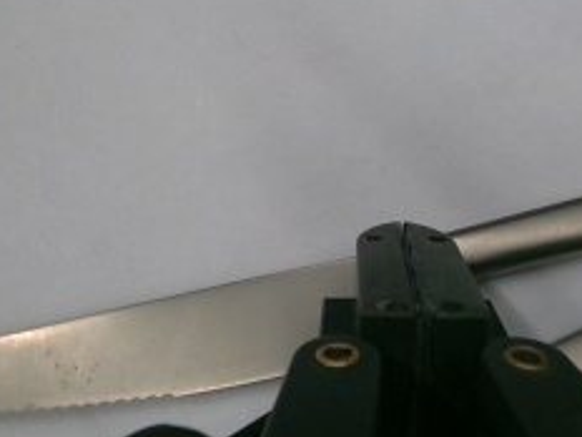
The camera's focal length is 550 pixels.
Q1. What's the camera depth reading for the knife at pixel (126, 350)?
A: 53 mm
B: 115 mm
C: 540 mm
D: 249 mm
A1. B

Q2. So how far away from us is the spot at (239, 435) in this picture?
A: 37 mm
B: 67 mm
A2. B

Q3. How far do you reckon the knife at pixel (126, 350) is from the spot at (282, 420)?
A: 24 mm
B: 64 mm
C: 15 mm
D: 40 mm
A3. B

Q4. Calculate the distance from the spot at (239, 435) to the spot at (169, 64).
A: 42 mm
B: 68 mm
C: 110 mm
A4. C

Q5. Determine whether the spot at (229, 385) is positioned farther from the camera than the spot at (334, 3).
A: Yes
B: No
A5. B

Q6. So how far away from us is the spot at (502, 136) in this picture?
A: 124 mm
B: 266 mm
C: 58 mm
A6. A

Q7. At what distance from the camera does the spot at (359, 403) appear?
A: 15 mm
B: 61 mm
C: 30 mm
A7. B

